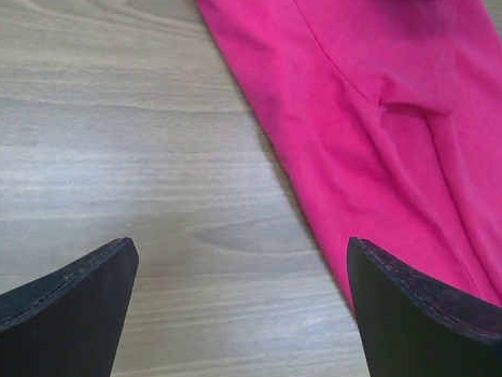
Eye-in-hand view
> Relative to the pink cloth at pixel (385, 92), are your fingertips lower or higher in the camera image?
In the camera image, the fingertips appear lower than the pink cloth at pixel (385, 92).
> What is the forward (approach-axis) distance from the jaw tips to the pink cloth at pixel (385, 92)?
Roughly 6.4 inches ahead of the tips.
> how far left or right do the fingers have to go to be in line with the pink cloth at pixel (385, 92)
Maybe 3.8 inches to the right.
